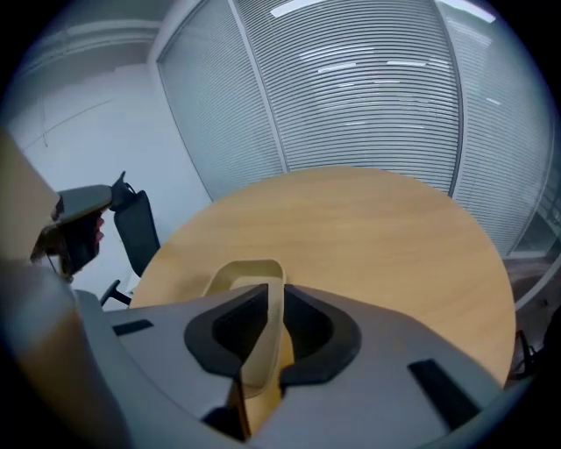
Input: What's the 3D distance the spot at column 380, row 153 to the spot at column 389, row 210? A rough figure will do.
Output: I'd say 0.53 m.
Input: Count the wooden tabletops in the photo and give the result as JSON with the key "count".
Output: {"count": 1}
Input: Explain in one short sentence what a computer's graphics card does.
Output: A graphics card processes and renders the images shown on a computer's display.
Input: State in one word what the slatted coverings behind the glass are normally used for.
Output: Privacy
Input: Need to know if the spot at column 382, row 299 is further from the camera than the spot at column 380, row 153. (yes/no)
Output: No.
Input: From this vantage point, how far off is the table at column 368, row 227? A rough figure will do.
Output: Close to 0.25 m.
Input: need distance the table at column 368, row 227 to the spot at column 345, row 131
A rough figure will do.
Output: Close to 0.62 m.
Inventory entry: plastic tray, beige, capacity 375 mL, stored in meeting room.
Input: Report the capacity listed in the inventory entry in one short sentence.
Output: The listed capacity is 375 mL.
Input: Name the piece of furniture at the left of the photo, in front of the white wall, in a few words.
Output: A black office chair
